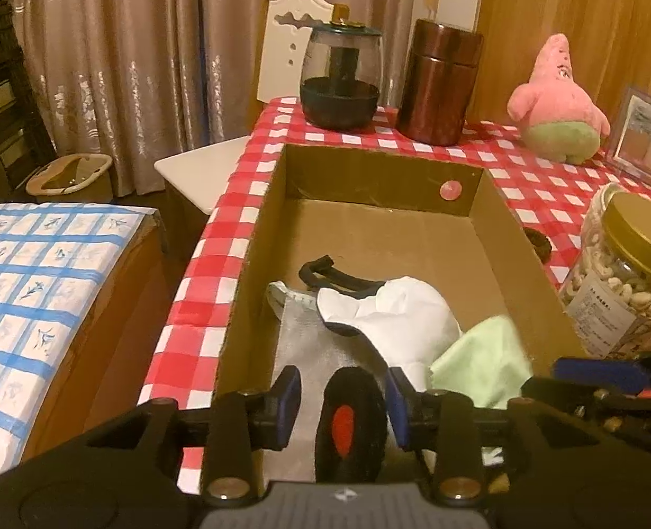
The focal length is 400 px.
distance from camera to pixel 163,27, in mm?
1291 mm.

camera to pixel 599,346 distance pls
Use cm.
22.6 cm.

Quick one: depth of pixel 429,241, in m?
0.378 m.

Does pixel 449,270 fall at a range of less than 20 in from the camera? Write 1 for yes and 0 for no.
1

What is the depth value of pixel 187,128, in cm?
155.7 cm.

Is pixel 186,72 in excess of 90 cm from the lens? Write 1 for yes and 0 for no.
1

